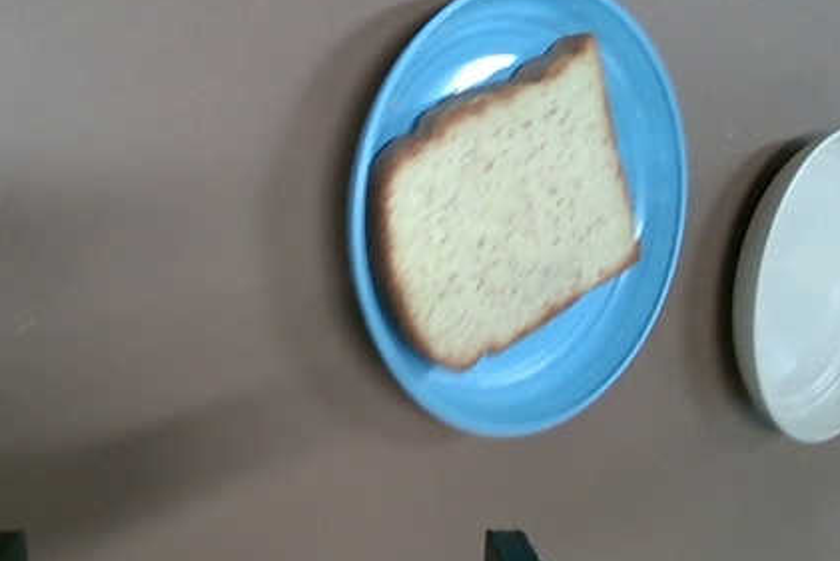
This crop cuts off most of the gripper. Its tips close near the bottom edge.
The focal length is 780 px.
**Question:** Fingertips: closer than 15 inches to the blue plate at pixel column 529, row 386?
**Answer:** yes

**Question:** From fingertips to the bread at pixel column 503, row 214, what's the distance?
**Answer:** Close to 203 millimetres.

